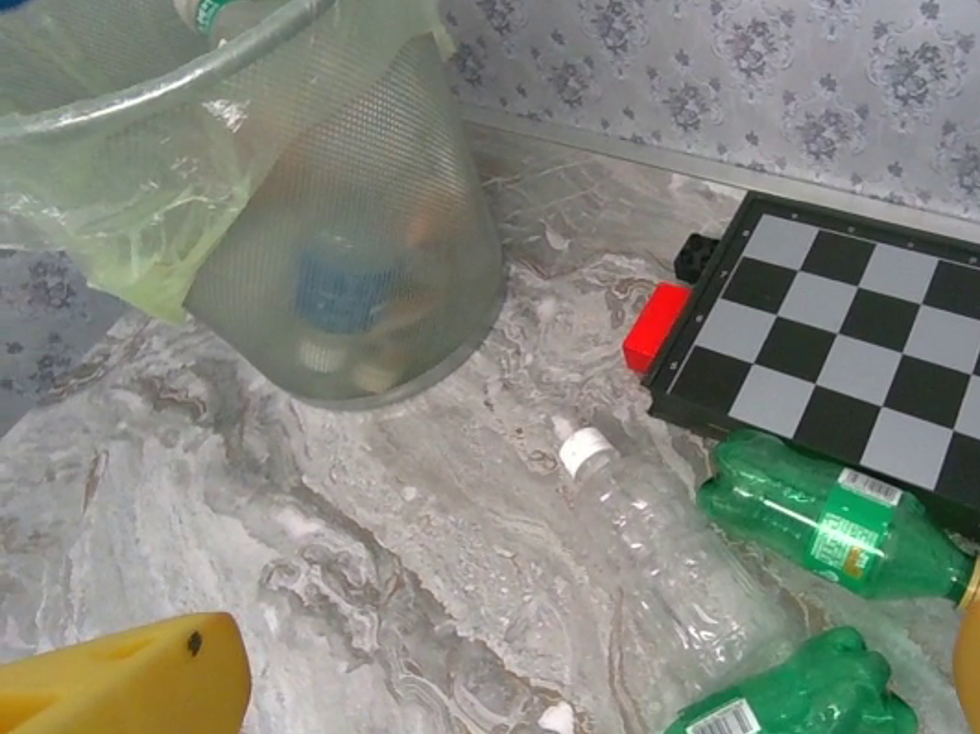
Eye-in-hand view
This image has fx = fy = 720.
Relative to the jaws, the side-to-side position of the white cap at (585, 452) is 0.4 cm to the left.
The sideways correction needed to align the end effector with the black-and-white checkerboard at (923, 358) is 19.8 cm to the right.
Judging by eye, the white cap at (585, 452) is 43.1 cm from the camera.
